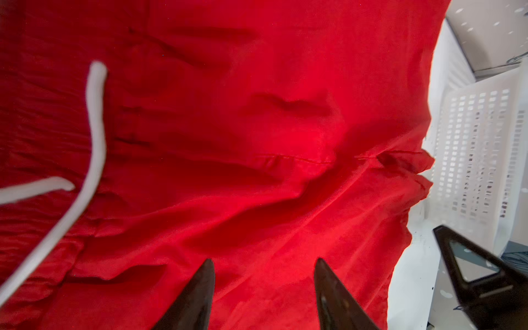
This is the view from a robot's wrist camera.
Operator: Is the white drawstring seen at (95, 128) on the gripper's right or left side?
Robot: It's left for the white drawstring seen at (95, 128).
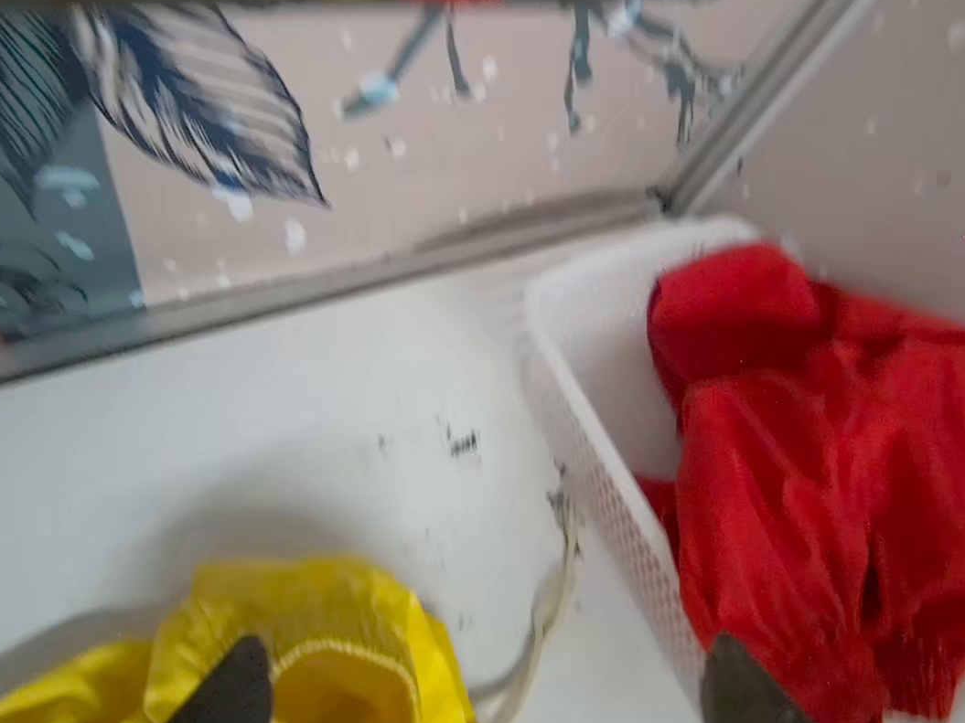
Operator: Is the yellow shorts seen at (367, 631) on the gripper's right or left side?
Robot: It's left for the yellow shorts seen at (367, 631).
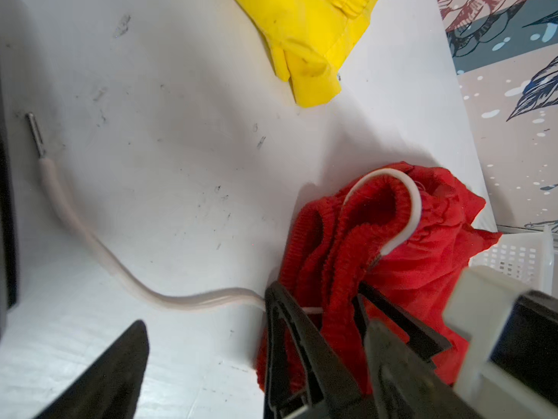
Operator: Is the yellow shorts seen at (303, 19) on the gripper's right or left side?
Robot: It's right for the yellow shorts seen at (303, 19).
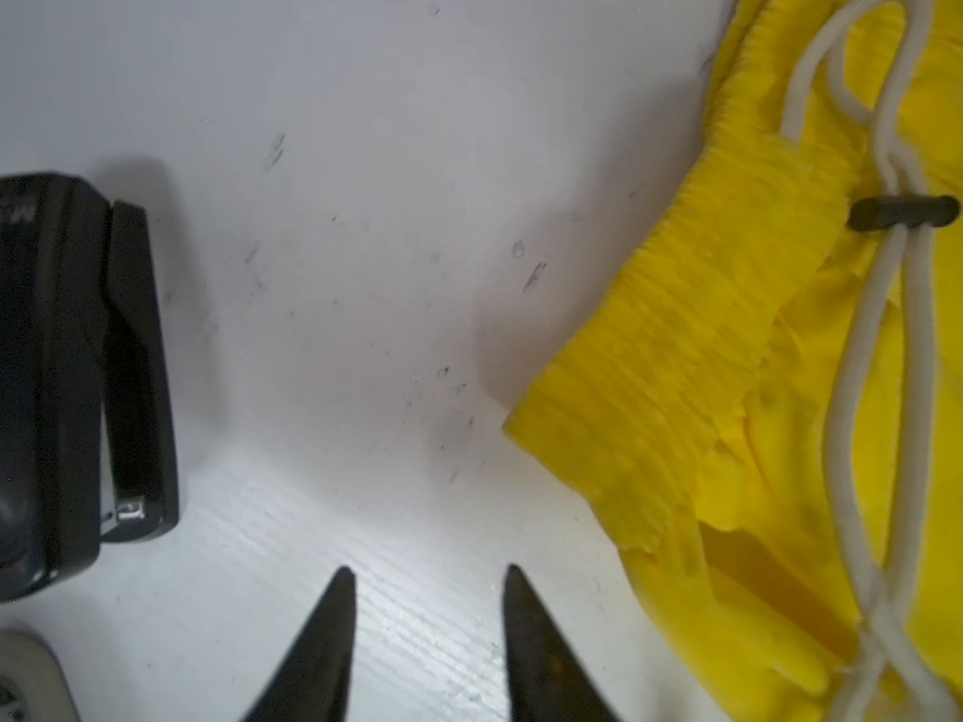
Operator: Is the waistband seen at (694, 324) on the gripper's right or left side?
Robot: It's right for the waistband seen at (694, 324).
